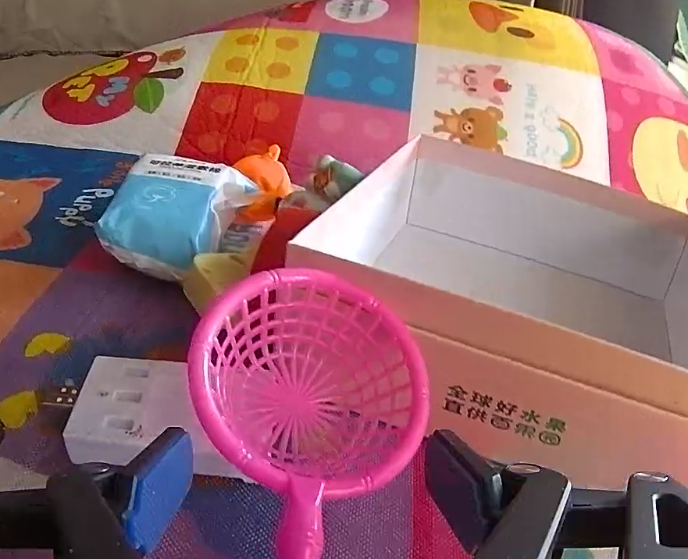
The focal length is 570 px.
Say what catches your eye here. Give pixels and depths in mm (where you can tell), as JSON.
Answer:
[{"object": "open cardboard box", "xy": [571, 389], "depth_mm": 204}, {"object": "pink net scoop", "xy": [306, 374]}]

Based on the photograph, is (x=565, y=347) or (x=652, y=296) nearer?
(x=565, y=347)

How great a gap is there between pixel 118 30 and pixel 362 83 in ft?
3.186

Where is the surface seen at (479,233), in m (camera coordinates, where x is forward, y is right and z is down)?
(0.391, 0.093, -0.031)

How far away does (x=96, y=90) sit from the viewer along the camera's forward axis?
509 mm

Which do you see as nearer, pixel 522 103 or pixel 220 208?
pixel 220 208

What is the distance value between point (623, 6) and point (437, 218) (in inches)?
34.72

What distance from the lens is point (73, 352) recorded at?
0.251 meters

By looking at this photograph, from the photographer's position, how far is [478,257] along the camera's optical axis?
1.246 feet

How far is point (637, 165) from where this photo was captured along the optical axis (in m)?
0.523

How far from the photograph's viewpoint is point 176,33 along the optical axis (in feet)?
3.974

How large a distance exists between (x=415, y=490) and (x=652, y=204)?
248mm

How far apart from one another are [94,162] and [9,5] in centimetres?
120.5

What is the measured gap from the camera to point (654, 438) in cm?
19.3

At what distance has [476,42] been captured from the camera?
1.865 ft

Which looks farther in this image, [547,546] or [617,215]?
[617,215]

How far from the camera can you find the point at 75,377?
0.236 meters

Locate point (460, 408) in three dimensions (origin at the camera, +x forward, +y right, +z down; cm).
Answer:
(22.5, 4.7, 5.1)
